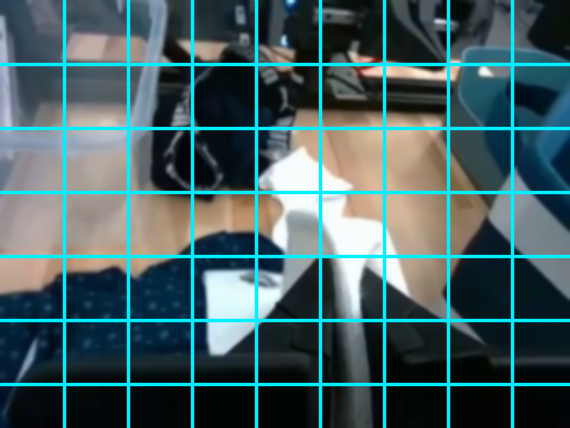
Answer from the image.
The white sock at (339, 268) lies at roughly 9 cm from the camera.
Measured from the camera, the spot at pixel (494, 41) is 282 cm away.
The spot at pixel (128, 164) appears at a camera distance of 30 cm.
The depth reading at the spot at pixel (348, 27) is 46 cm.
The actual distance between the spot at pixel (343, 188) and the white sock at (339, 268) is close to 38 cm.
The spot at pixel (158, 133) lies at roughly 43 cm from the camera.
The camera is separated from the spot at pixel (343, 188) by 46 cm.
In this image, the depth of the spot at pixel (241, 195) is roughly 44 cm.
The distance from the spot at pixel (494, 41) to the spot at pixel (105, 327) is 337 cm.
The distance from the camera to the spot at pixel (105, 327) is 26 cm.
